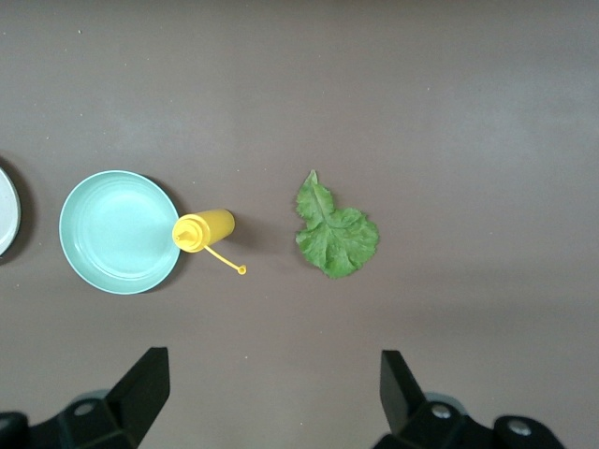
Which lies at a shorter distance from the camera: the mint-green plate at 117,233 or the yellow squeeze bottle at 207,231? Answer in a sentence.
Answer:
Between the mint-green plate at 117,233 and the yellow squeeze bottle at 207,231, the lens is nearest to the yellow squeeze bottle.
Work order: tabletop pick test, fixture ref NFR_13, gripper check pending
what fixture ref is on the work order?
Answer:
NFR_13
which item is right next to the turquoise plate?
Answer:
the yellow squeeze bottle
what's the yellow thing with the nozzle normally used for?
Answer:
It's used for squeezing out a sauce such as mustard.
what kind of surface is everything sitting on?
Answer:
a plain grey-brown surface
